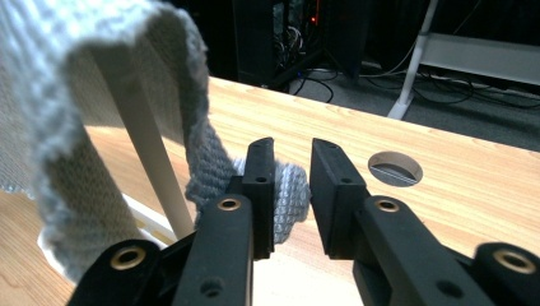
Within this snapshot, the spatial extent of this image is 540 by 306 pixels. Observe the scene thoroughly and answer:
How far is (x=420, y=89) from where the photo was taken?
5.228 feet

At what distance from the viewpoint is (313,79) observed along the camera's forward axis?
177.2cm

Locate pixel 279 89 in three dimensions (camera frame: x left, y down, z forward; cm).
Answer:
(-5.9, -37.2, 164.2)

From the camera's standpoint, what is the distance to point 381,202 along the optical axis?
73 mm

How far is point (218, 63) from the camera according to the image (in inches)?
60.93

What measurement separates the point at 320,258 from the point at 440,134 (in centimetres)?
20.4

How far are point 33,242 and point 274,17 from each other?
60.26 inches

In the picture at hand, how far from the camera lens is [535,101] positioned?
1.435 metres

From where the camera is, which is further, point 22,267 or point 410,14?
point 410,14

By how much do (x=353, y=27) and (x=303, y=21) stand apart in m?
0.459

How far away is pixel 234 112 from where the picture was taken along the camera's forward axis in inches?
14.19

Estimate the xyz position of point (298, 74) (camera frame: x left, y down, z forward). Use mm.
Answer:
(-191, -514, 1821)

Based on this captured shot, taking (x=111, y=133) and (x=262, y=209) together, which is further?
(x=111, y=133)

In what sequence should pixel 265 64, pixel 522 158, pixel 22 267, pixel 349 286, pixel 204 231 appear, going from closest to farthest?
pixel 204 231 → pixel 349 286 → pixel 22 267 → pixel 522 158 → pixel 265 64

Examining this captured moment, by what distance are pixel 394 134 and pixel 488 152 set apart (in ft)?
0.294

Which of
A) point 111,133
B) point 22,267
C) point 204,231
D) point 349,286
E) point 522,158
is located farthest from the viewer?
point 111,133

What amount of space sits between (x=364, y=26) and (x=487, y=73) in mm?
568

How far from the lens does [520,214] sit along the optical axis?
220 mm

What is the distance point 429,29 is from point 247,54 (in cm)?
89.1

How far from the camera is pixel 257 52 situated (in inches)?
59.10

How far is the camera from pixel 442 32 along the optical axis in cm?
144.3

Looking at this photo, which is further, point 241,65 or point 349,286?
point 241,65

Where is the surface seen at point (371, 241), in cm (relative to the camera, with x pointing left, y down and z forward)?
(-2.4, 2.1, 6.6)
